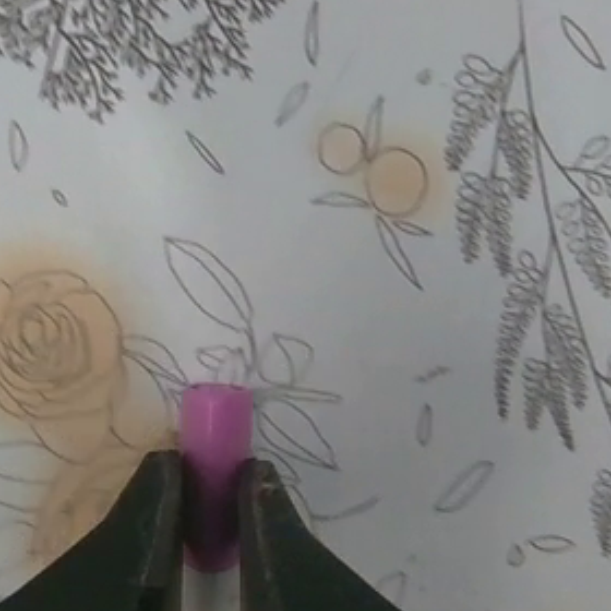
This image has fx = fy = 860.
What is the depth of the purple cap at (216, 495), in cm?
14.9
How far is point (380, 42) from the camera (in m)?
0.14
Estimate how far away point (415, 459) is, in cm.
15.3
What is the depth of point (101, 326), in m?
0.15
